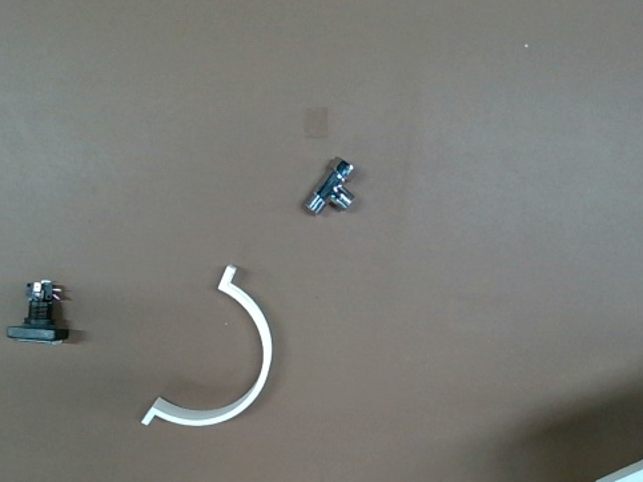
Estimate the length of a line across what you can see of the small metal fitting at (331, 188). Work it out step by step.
True size ≈ 3.8 cm
Edges: (319, 181), (352, 202)
Size in the image = √((352 - 319)² + (202 - 181)²) = 39 px
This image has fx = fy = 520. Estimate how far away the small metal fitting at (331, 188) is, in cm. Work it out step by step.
Distance from the camera = focal length × true size / size in the image = 520 × 3.8 / 39 = 50.7 cm
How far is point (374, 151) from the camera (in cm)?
51.4
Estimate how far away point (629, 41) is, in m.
0.490
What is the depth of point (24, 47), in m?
0.502
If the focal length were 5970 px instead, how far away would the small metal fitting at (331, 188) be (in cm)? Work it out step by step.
Distance from the camera = focal length × true size / size in the image = 5970 × 3.8 / 39 = 581.7 cm
